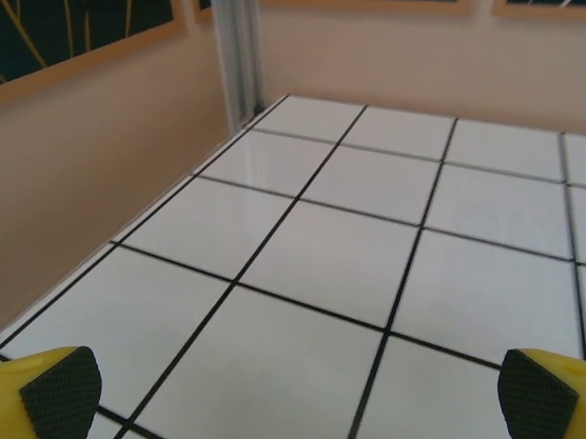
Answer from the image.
Estimate depth: pixel (367,418). Use mm.
199 millimetres.
Estimate depth: pixel (315,231). Use mm.
311 millimetres.
Estimate depth: pixel (102,426). Use mm.
201 millimetres.
Estimate depth: pixel (151,261). Use mm.
293 millimetres.
Estimate depth: pixel (171,111). Use mm.
412 millimetres.
